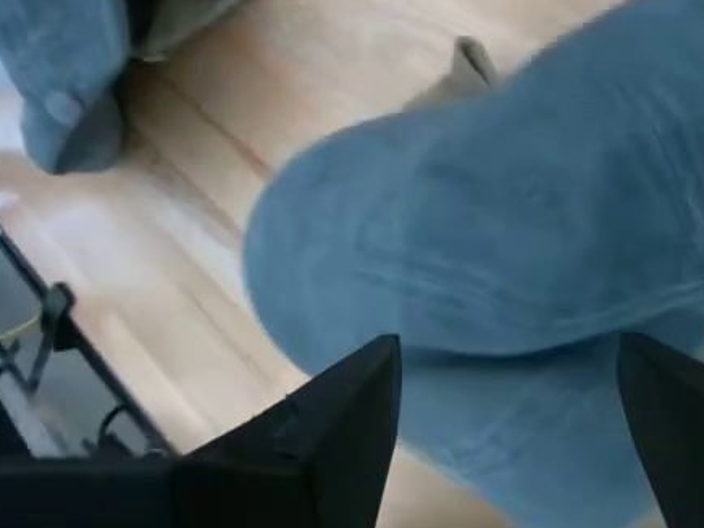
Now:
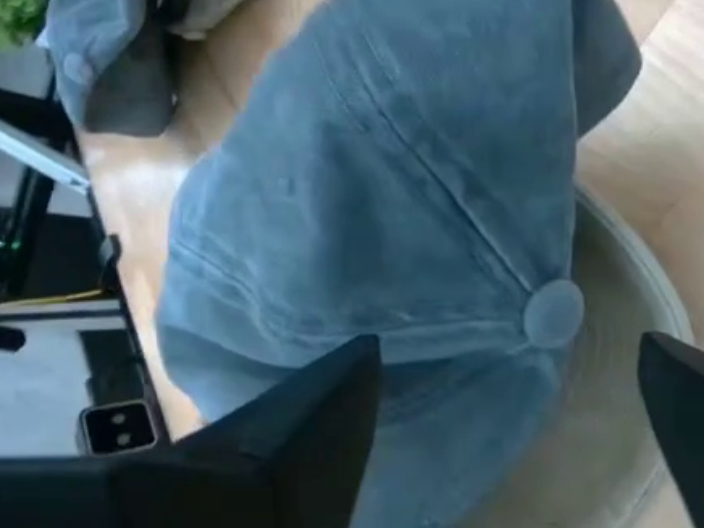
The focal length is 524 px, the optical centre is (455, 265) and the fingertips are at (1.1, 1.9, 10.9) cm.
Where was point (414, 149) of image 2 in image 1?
[672, 162]
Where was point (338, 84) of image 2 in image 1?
[622, 119]
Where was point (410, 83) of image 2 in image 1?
[682, 114]
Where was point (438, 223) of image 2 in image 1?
[672, 216]
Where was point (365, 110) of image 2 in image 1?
[646, 136]
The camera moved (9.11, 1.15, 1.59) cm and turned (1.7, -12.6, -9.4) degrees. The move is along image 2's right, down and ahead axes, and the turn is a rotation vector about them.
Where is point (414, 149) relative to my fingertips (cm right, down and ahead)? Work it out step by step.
Match in image 1: (672, 162)
Lens distortion: small
With the camera's turn undone = (672, 162) rotated by (-1.7, 12.6, 9.4) degrees = (837, 217)
Disparity in x = 837 - 414 = 423 px
Pixels from centre = 837 - 455 = 382 px
Depth = (focal length * move right - pixels from centre * move ahead) / disparity = (524 * 9.11 - 382 * 1.59) / 423 = (4773.64 - 607.38) / 423 = 4166.26 / 423 = 9.8 cm
Right of the camera = (x - centre x) * depth / focal length = (414 - 455) * 9.8 / 524 = -0.8 cm
Down from the camera = (y - centre y) * depth / focal length = (149 - 265) * 9.8 / 524 = -2.2 cm
From the fingertips = (right, down, depth) - fingertips = (-0.8, -2.2, 9.8) - (1.1, 1.9, 10.9) = (-1.9, -4.1, -1.1) cm
Between the fingers? no
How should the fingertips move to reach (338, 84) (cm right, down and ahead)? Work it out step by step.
Match in image 1: (622, 119)
Lens distortion: small
With the camera's turn undone = (622, 119) rotated by (-1.7, 12.6, 9.4) degrees = (782, 163)
Disparity in x = 782 - 338 = 444 px
Pixels from centre = 782 - 455 = 327 px
Depth = (focal length * move right - pixels from centre * move ahead) / disparity = (524 * 9.11 - 327 * 1.59) / 444 = (4773.64 - 519.93) / 444 = 4253.71 / 444 = 9.6 cm
Right of the camera = (x - centre x) * depth / focal length = (338 - 455) * 9.6 / 524 = -2.1 cm
Down from the camera = (y - centre y) * depth / focal length = (84 - 265) * 9.6 / 524 = -3.3 cm
From the fingertips = (right, down, depth) - fingertips = (-2.1, -3.3, 9.6) - (1.1, 1.9, 10.9) = (-3.2, -5.2, -1.3) cm
Between the fingers? no
